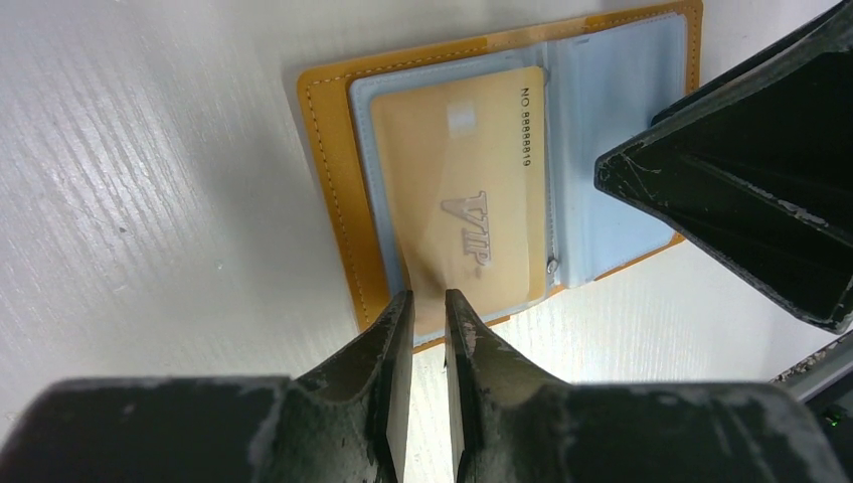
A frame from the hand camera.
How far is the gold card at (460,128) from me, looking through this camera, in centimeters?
Approx. 14 centimeters
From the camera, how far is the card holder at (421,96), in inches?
Approx. 5 inches
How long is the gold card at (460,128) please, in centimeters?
Approx. 9 centimeters
